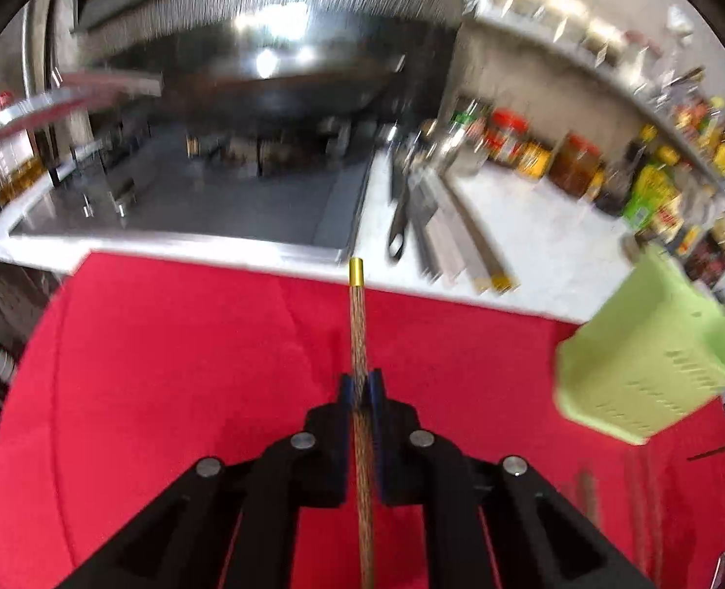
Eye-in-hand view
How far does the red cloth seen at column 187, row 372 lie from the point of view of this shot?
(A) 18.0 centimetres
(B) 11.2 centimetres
A
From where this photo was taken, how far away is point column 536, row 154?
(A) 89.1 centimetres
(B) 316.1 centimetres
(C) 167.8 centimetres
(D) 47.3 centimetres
D
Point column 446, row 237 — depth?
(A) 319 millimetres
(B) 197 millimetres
A
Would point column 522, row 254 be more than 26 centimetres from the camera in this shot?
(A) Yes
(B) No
A
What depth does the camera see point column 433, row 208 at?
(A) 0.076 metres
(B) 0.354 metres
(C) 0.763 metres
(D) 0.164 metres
B
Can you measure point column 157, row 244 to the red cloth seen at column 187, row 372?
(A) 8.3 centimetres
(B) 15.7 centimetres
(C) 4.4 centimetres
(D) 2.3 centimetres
B
